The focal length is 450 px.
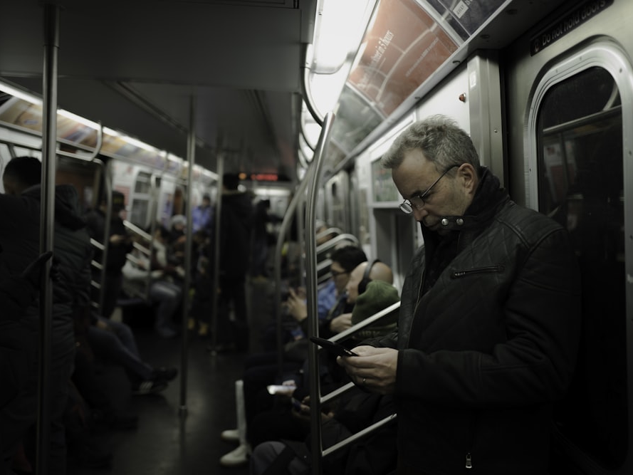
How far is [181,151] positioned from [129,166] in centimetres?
197

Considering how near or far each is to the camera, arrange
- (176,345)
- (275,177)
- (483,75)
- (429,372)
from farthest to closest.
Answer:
(275,177) → (176,345) → (483,75) → (429,372)

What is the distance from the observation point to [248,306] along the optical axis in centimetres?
837

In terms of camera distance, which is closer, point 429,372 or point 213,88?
point 429,372

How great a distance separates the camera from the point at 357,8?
193 centimetres

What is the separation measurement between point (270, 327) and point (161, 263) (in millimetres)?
3922

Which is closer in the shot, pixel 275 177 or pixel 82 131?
pixel 82 131

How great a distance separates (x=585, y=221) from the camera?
4.38 ft

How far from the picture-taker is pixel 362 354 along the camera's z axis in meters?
1.31

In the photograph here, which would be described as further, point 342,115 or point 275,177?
point 275,177

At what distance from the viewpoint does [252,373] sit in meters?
3.29

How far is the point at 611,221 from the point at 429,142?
1.80 feet

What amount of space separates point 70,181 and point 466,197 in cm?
496

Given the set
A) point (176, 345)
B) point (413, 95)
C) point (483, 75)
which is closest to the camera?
point (483, 75)

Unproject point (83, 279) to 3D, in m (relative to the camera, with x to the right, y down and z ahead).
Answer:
(-1.54, 0.28, 3.05)

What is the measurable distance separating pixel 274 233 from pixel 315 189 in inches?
517

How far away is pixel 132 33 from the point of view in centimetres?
196

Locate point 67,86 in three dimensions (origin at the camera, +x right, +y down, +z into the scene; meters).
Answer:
(-1.67, -1.01, 3.08)

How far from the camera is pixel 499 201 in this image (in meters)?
1.31

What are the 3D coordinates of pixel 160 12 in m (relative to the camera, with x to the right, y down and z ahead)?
(-0.60, -0.86, 1.75)

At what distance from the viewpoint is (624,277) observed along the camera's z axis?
3.89 feet

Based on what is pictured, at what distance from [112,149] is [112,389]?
333 centimetres

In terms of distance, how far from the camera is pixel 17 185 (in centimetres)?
213
